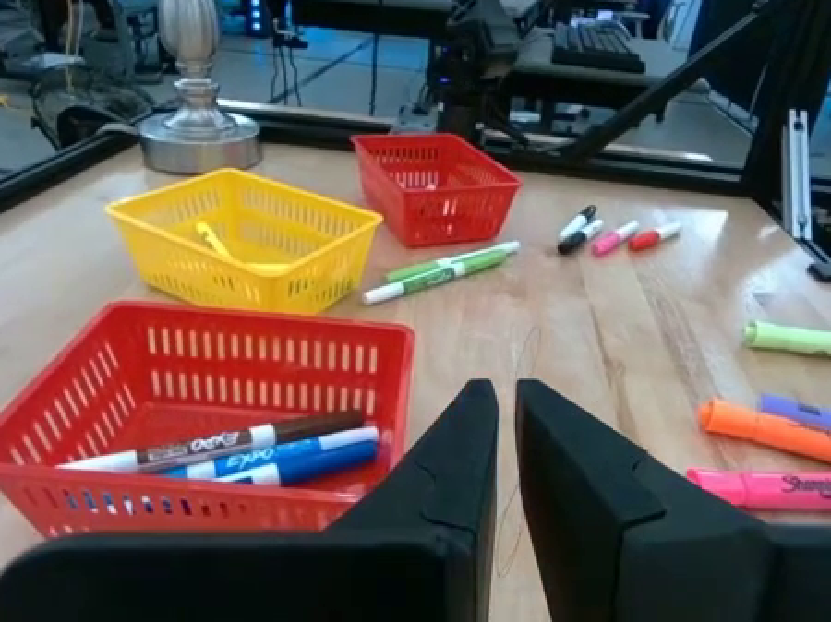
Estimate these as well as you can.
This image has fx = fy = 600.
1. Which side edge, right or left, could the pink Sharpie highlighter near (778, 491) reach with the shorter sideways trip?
right
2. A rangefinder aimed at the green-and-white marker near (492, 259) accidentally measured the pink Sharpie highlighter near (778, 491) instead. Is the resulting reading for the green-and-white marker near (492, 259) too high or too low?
too low
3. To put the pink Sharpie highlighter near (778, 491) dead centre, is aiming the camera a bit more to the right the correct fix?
yes
